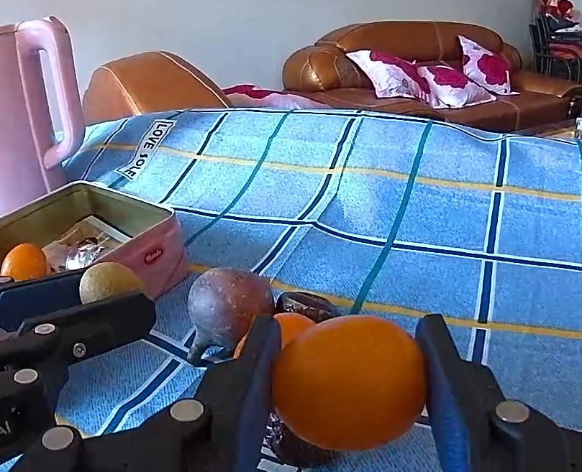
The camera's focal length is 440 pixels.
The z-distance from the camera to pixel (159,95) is 1186 mm.
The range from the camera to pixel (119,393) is 212 mm.
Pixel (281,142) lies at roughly 445 mm from the camera.
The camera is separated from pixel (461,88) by 2315 mm.
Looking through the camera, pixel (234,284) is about 225 mm away.
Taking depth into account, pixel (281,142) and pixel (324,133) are 45 mm apart.
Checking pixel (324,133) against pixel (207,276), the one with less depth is pixel (207,276).
